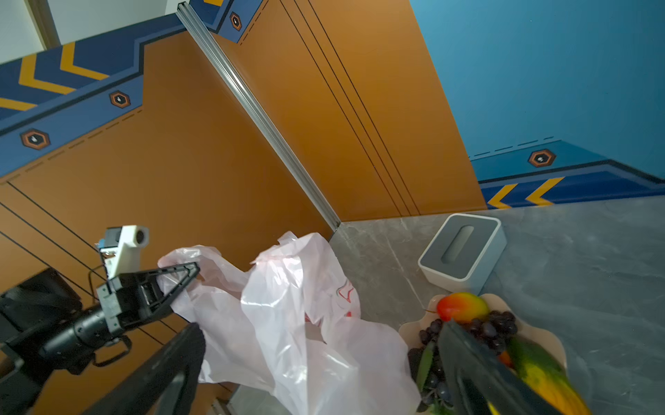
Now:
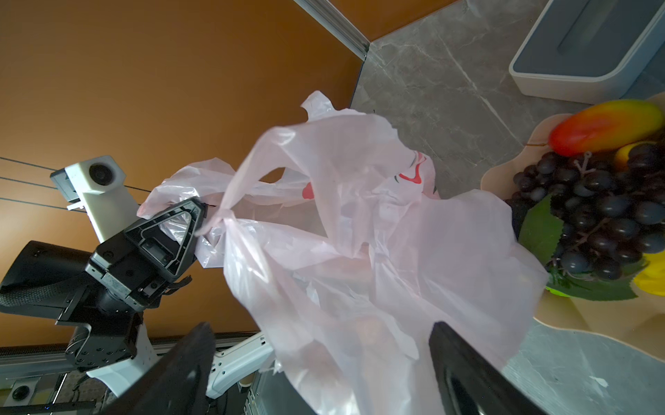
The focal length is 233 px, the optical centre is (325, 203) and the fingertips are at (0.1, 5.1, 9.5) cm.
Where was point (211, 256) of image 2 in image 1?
[185, 306]
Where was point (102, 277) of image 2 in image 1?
[106, 296]
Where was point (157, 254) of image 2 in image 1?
[146, 295]
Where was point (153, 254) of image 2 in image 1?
[145, 294]
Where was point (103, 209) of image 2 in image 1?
[125, 257]
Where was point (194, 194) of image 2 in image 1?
[197, 260]
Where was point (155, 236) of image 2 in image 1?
[152, 282]
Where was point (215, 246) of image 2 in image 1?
[192, 300]
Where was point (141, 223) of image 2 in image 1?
[151, 270]
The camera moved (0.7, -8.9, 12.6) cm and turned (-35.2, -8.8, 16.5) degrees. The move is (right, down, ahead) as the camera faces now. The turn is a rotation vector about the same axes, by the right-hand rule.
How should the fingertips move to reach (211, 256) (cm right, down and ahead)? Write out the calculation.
Same point in image 1: (185, 306)
Lens distortion: small
With the camera's turn undone = (185, 306) rotated by (35.2, 8.8, -16.5) degrees = (251, 181)
Shift in y = 181 - 256 = -75 px
Pixels from centre = 181 - 203 = -22 px
Depth = (focal length · move down - pixels from centre · move ahead) / shift = (233 · (-8.9) - (-22) · 12.6) / (-75) = (-2073.7 - (-277.2)) / (-75) = -1796.5 / (-75) = 24.0 cm
Right of the camera ≈ -11.7 cm
Down from the camera ≈ 5.1 cm
Offset = (right, down, depth) - fingertips = (-11.7, 5.1, 24.0) - (0.1, 5.1, 9.5) = (-11.8, 0.0, 14.5) cm
Would the fingertips close on that exact spot? no
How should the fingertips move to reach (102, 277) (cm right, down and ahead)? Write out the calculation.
Same point in image 1: (106, 296)
Lens distortion: small
With the camera's turn undone = (106, 296) rotated by (35.2, 8.8, -16.5) degrees = (191, 190)
Shift in x = 191 - 102 = 89 px
Pixels from centre = 191 - 325 = -134 px
Depth = (focal length · move right - pixels from centre · move ahead) / shift = (233 · 0.7 - (-134) · 12.6) / 89 = (163.1 - (-1688.4)) / 89 = 1851.5 / 89 = 20.8 cm
Right of the camera ≈ -19.9 cm
Down from the camera ≈ 6.2 cm
Offset = (right, down, depth) - fingertips = (-19.9, 6.2, 20.8) - (0.1, 5.1, 9.5) = (-20.0, 1.1, 11.3) cm
Would the fingertips close on that exact spot? no
